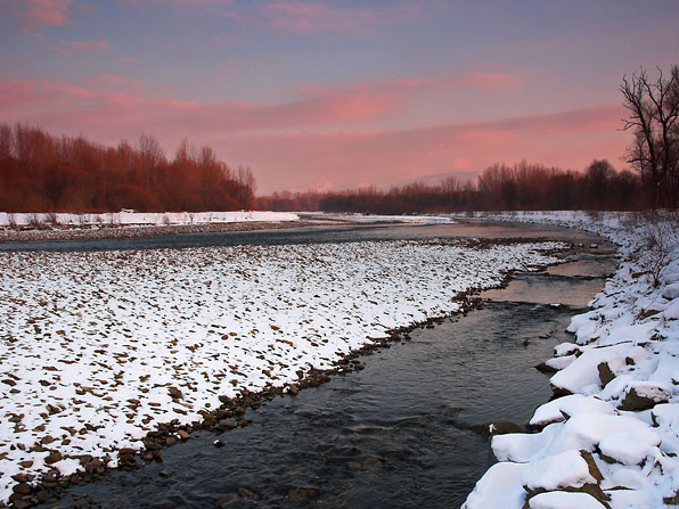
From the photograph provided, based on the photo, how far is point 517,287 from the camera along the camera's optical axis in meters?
21.3

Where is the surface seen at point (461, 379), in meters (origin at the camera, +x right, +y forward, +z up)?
(2.77, 10.37, -2.84)

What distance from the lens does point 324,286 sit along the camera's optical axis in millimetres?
17778

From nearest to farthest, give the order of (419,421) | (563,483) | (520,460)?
(563,483)
(520,460)
(419,421)

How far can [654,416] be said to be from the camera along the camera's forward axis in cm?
606

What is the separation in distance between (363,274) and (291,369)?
1024 cm

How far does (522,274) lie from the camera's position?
2469 centimetres

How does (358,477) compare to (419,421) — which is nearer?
(358,477)

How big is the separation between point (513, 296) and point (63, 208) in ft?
241

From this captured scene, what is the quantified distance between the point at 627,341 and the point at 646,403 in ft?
11.5

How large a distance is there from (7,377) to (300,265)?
1440 cm

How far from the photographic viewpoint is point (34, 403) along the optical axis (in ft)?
25.2

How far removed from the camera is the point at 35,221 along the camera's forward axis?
56378 millimetres

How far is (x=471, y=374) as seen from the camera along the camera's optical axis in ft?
35.2

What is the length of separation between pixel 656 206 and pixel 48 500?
42545 millimetres

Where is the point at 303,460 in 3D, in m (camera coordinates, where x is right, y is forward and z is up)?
(-0.56, 7.15, -3.23)

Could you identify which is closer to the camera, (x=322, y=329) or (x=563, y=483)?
(x=563, y=483)

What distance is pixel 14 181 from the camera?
76.2m

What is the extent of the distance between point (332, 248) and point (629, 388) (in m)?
24.4

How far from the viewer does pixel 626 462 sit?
5203 millimetres

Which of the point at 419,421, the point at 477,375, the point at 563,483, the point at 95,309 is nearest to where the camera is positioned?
the point at 563,483

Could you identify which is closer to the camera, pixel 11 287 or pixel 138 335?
pixel 138 335

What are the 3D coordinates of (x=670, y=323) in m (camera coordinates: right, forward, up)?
(6.99, 9.70, -1.47)
